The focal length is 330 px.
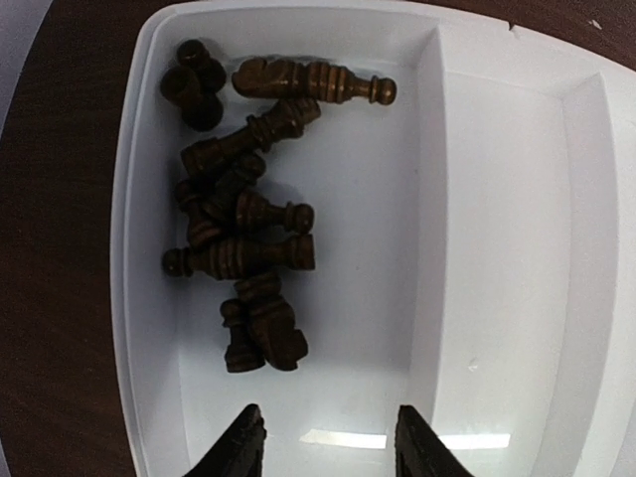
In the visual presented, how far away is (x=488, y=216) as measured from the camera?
0.130m

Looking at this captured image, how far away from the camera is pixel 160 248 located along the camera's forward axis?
116 mm

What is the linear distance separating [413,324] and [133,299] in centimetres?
10.5

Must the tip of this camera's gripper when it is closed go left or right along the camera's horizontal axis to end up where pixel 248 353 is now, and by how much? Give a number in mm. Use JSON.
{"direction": "left", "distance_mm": 30}

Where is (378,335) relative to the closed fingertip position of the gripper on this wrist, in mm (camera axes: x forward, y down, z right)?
(37, -18, 19)

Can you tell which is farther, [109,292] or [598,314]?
[109,292]

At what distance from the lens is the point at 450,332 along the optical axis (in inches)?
5.13

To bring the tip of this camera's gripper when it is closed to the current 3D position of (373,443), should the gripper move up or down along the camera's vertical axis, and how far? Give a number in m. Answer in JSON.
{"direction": "down", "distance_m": 0.034}

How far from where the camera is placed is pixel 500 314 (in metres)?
0.130

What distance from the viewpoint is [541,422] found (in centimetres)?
13.1

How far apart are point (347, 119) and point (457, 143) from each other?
4.8 centimetres

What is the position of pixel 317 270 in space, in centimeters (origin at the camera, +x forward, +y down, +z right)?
(13.0, 0.9, -0.4)

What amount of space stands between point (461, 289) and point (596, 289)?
64 millimetres

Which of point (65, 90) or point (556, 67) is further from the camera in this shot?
point (65, 90)

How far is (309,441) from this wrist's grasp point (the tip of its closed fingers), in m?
0.050

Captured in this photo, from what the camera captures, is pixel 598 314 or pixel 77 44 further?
pixel 77 44

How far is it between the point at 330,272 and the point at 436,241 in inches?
1.66

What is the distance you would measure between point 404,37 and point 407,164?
0.169 feet

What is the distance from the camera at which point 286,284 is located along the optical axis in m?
0.129

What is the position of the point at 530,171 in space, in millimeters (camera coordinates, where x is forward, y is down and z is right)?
(130, -35, 92)

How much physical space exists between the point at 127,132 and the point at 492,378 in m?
0.174

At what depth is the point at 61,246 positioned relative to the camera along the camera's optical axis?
13.2cm

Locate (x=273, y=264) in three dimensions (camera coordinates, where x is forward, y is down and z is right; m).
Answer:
(0.120, 0.006, -0.019)

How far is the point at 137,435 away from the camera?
0.092m

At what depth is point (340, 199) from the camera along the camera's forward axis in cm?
13.0
